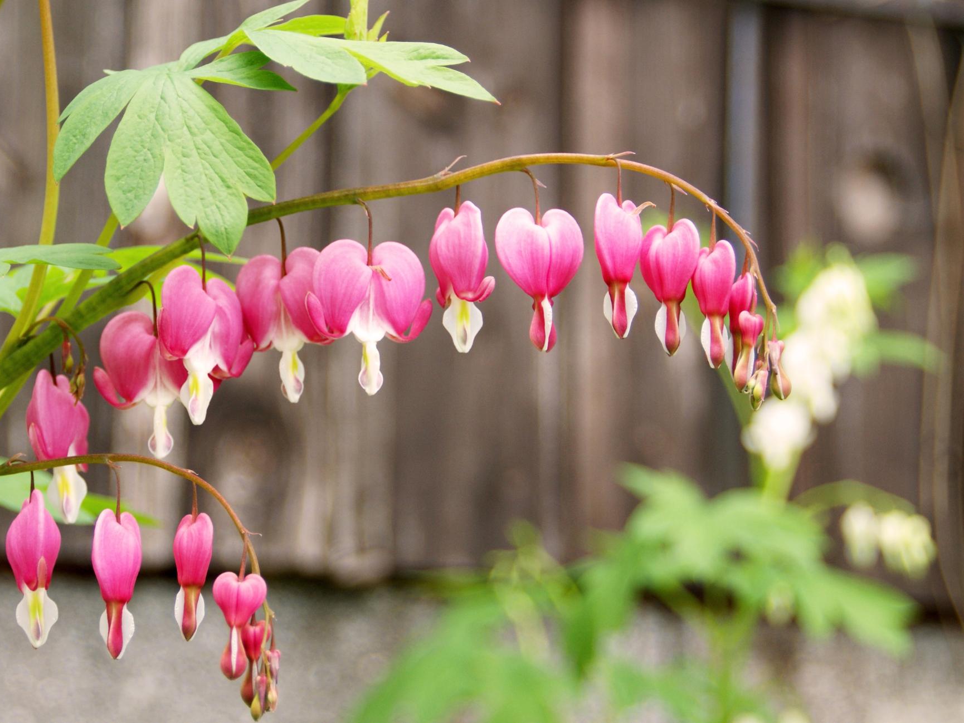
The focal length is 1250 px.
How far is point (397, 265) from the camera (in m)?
0.310
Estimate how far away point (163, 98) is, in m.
0.288
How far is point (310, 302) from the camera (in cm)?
29.9
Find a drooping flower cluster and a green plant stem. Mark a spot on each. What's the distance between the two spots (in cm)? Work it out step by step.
Drooping flower cluster: pixel (400, 304), depth ≈ 30.9 cm
Green plant stem: pixel (117, 296), depth ≈ 29.3 cm
Offset across the image ≈ 6.7 cm
Depth offset = 30.9 - 29.3 = 1.6 cm
Total distance = √(offset across the image² + depth offset²) = √(6.7² + 1.6²) = 6.9 cm
